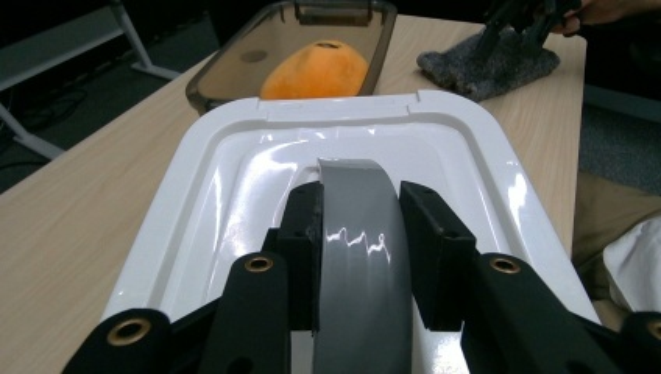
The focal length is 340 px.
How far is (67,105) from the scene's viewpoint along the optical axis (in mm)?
1888

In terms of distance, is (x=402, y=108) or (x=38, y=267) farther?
(x=38, y=267)

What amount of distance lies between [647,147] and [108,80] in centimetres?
273.2

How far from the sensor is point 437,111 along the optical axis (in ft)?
0.592

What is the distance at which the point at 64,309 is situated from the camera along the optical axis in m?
0.301

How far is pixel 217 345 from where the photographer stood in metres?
0.049

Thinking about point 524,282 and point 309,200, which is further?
point 309,200

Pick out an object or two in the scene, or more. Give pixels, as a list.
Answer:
- grey handle [354,257]

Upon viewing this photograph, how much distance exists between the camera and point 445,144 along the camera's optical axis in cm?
17.1

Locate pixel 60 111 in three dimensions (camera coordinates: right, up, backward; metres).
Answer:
(-1.494, 0.419, -1.852)

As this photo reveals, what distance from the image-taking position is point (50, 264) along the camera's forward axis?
0.335m

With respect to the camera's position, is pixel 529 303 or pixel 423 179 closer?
pixel 529 303

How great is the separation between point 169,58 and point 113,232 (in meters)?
2.208

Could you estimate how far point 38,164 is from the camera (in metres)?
1.549

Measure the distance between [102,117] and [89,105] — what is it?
0.186 metres

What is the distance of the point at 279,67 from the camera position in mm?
372

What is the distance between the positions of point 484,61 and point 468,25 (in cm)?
22.9

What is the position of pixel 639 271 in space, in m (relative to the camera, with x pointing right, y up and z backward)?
(0.315, -0.086, -0.342)
